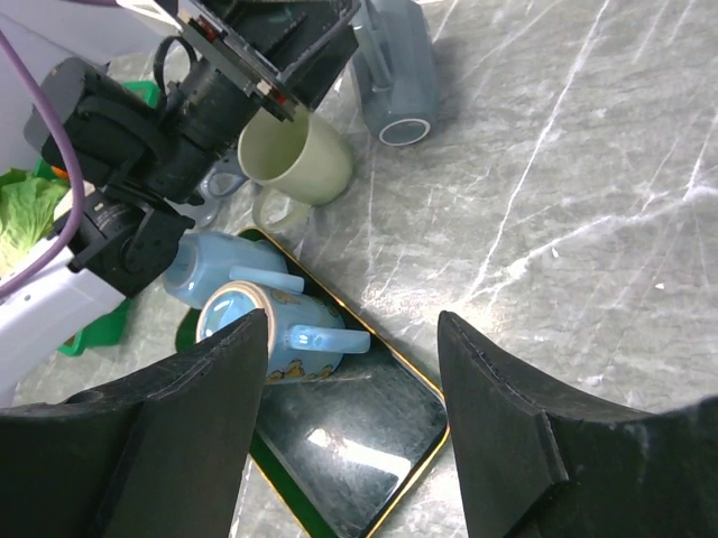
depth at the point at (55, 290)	309 millimeters
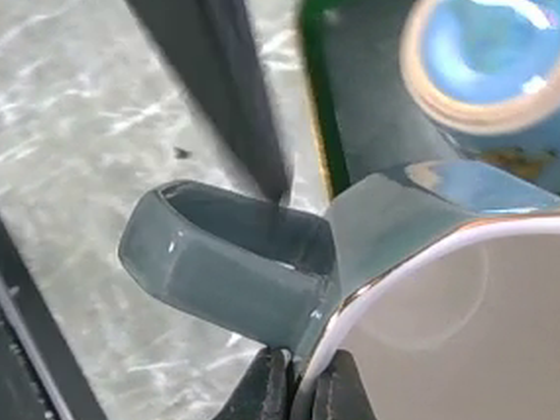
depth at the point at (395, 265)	122 millimeters
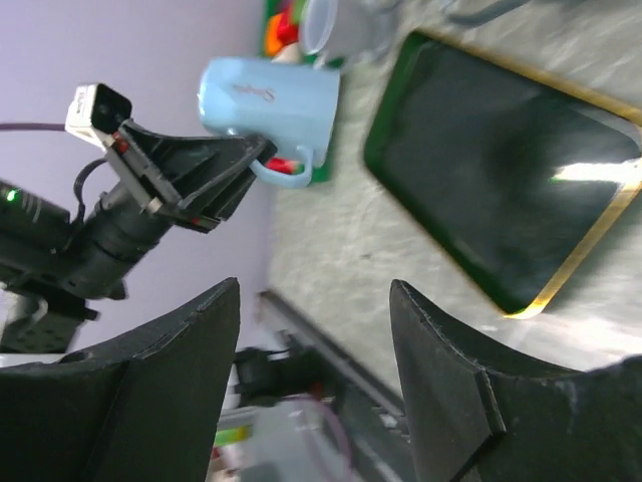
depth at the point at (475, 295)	396 millimeters
